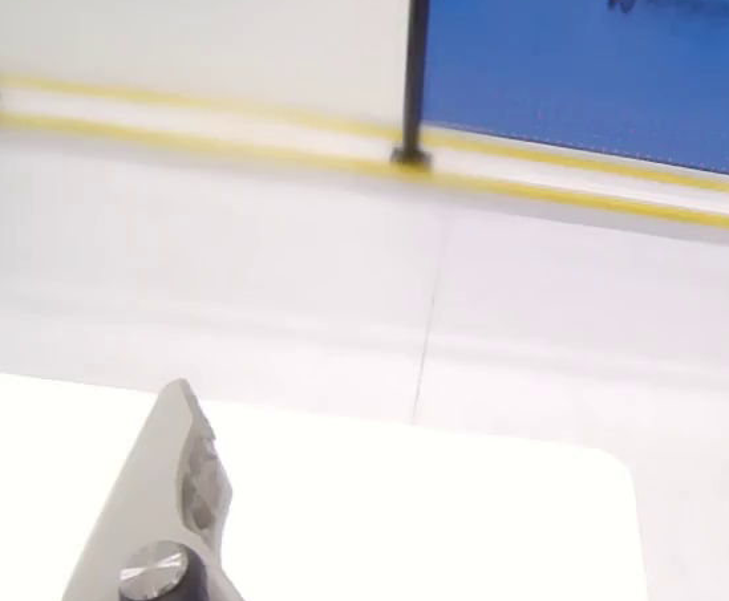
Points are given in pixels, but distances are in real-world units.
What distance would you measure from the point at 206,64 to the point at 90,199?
23.71 inches

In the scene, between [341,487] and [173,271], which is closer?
[341,487]

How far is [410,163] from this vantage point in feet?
7.116

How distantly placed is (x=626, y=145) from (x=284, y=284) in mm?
1214

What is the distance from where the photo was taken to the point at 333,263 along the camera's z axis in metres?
1.775

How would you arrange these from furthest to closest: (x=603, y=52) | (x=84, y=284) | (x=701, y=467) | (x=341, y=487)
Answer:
(x=603, y=52) > (x=84, y=284) > (x=701, y=467) > (x=341, y=487)

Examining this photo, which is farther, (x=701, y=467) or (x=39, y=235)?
(x=39, y=235)

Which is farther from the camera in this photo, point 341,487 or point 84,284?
point 84,284

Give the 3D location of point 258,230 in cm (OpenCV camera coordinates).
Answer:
(-27.7, -18.5, 188.3)

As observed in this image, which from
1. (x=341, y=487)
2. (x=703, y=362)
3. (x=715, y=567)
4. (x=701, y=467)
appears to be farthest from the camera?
(x=703, y=362)

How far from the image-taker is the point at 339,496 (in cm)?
45.0

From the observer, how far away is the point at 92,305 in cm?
165.6

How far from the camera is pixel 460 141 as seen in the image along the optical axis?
2.204m

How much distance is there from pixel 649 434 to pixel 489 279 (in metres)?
0.621

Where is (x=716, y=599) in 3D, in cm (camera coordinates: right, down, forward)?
(61.7, 54.2, 100.5)

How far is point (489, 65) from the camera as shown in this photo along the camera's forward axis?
203.3 centimetres

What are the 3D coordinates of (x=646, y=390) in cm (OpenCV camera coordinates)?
(64.4, 21.0, 139.3)

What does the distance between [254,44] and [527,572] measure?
6.854ft

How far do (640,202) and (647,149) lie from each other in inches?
7.62

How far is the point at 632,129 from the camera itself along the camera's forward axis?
6.642 feet

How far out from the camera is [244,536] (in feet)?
1.412

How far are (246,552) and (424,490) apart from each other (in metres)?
0.119

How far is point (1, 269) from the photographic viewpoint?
176.0cm
